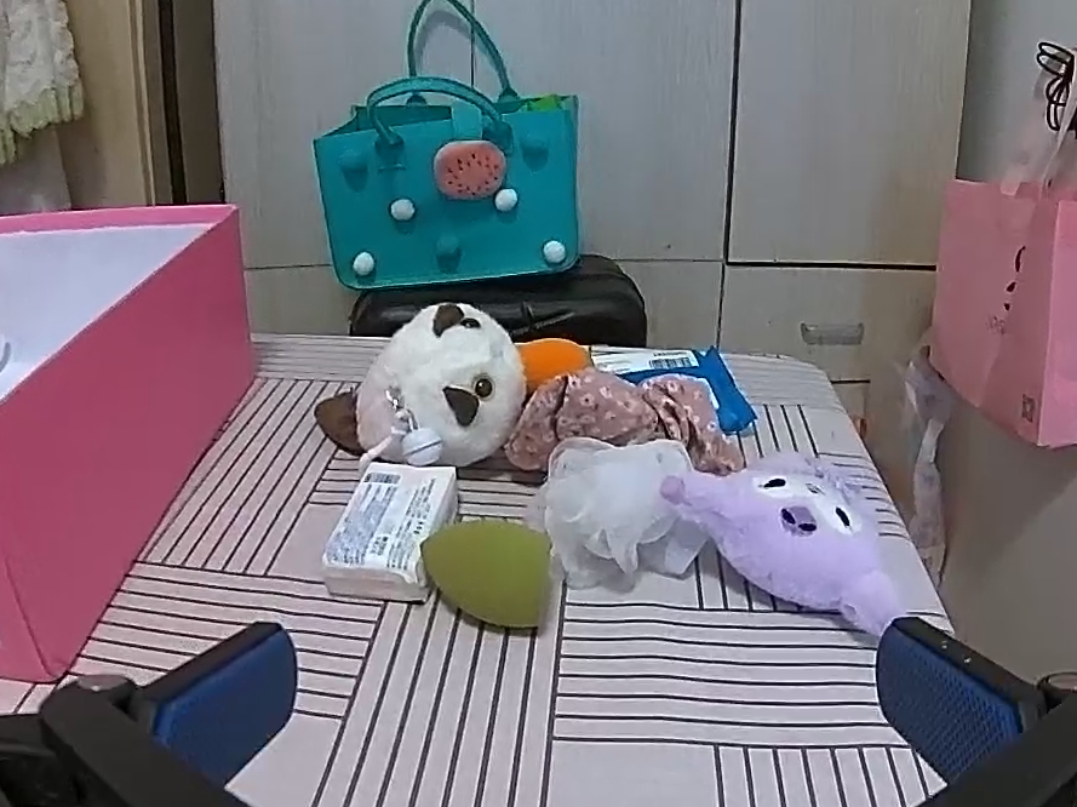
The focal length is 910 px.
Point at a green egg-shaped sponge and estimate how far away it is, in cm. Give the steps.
Location: (494, 572)
Opposite edges: (482, 625), (489, 519)
Apparent size = sqrt((489 - 482)^2 + (625 - 519)^2) = 106 px
Physical size: about 4.1 cm
Distance = focal length * physical size / apparent size = 910 * 4.1 / 106 = 35.2 cm
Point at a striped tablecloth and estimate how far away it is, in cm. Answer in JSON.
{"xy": [658, 742], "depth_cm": 29.4}
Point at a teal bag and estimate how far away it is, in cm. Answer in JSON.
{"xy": [446, 184], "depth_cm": 99.3}
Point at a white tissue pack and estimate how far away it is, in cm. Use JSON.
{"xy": [391, 530], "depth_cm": 36.5}
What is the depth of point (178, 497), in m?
0.418
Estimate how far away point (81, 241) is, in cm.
49.7
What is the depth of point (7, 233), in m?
0.492
